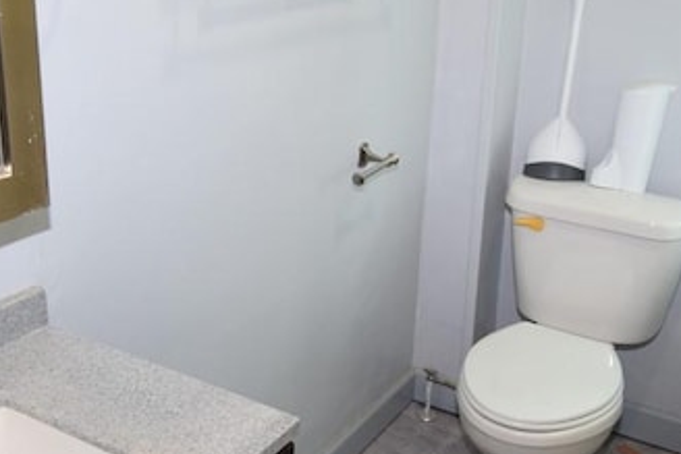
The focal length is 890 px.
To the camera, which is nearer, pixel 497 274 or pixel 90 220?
pixel 90 220

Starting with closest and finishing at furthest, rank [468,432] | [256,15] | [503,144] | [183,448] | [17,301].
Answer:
[183,448], [17,301], [256,15], [468,432], [503,144]

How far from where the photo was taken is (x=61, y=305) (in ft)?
4.72

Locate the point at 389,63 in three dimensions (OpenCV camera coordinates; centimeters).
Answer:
(12, -41, 226)

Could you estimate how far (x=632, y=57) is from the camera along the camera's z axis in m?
2.46

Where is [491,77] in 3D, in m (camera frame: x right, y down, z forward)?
(0.40, -0.40, 2.45)

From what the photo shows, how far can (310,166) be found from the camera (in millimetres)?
2028

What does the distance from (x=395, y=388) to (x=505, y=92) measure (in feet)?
3.08

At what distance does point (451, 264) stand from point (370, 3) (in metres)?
0.89

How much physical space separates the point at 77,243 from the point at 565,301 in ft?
4.66

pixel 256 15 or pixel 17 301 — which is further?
pixel 256 15

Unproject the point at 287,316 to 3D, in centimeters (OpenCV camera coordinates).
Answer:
(-12, 21, 208)

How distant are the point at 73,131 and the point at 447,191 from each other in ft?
4.71

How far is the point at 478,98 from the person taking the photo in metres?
2.49

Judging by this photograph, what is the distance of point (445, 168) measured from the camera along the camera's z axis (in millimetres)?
2590

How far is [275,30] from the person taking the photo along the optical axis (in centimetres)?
179

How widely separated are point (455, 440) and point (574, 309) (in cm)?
58

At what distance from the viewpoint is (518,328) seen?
2399mm

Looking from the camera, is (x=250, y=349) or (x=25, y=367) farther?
(x=250, y=349)

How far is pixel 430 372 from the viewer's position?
2.80 meters

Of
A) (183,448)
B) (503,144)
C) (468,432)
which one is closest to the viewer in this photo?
(183,448)

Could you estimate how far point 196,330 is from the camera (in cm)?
178

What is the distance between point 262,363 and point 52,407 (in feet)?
2.85
